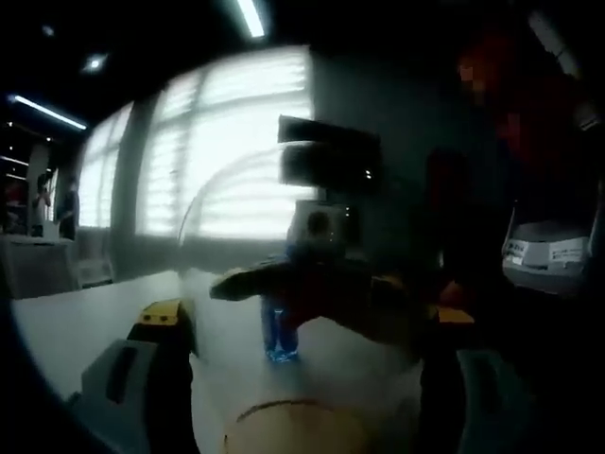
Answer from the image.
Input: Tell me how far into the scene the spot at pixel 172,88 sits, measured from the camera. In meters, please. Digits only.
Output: 1.53
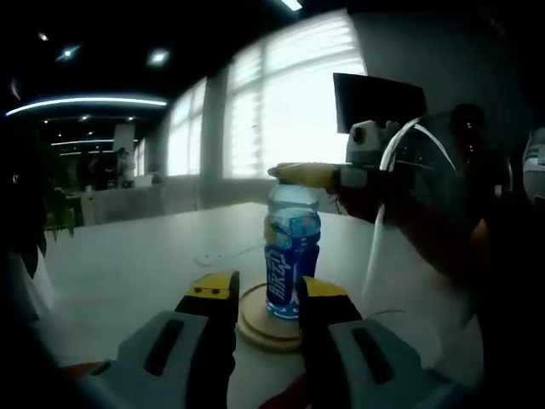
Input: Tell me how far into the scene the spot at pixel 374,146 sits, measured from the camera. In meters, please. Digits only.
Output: 0.22
